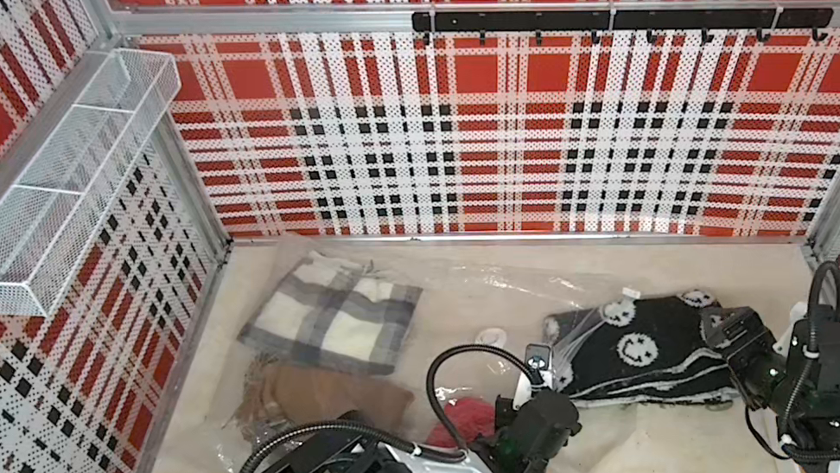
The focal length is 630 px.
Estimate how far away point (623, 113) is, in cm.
107.6
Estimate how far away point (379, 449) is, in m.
0.552
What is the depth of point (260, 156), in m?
1.130
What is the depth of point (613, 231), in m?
1.283
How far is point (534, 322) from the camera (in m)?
1.076
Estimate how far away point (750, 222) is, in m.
1.255
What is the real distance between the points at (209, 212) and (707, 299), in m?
0.916
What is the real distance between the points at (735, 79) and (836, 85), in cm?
16.2
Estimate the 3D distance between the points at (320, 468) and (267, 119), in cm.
74.7
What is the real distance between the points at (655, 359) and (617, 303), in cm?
12.4
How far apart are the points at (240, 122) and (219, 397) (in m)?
0.463
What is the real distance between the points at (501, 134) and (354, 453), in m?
0.709
